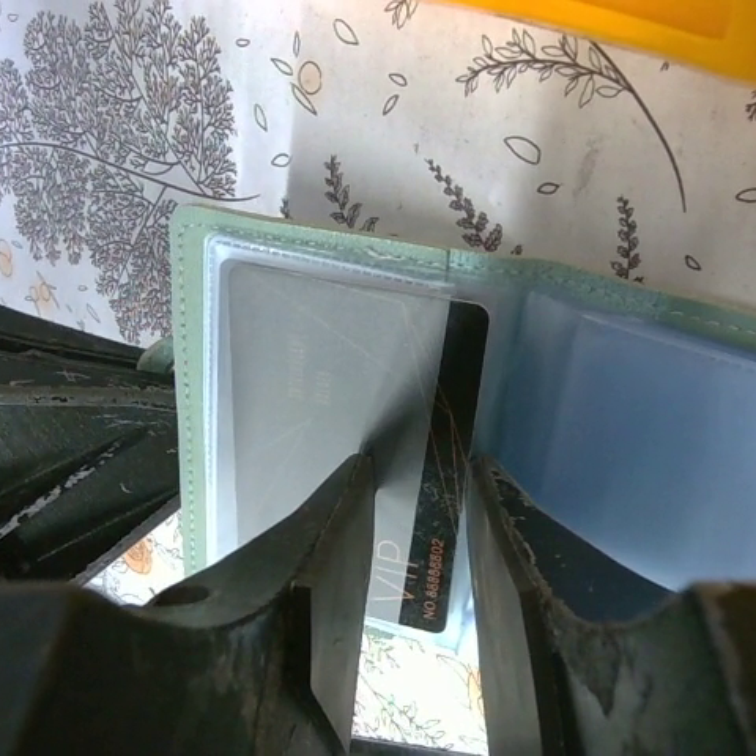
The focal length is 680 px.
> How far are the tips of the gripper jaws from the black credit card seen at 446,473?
roughly 0.7 centimeters
